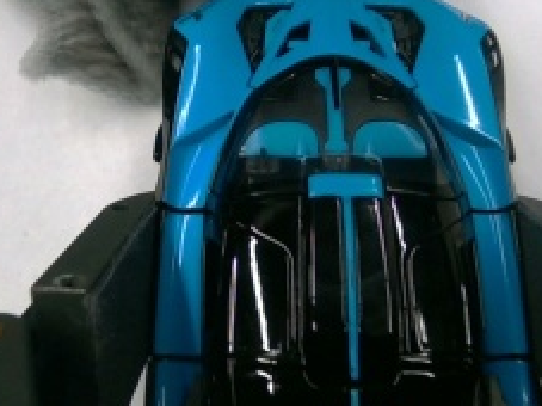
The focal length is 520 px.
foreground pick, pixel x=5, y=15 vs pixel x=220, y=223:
pixel x=220, y=223
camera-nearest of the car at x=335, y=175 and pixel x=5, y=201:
the car at x=335, y=175
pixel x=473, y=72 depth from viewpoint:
87 millimetres
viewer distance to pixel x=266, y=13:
95 millimetres
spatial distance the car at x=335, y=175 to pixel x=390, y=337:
25 millimetres
